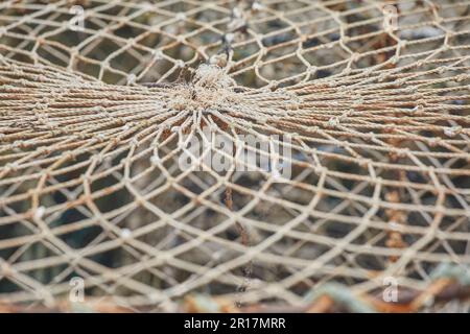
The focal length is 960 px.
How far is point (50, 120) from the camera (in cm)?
76.1
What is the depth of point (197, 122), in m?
0.75
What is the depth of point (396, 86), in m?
0.79
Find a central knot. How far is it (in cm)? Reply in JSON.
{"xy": [204, 90], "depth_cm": 78.3}
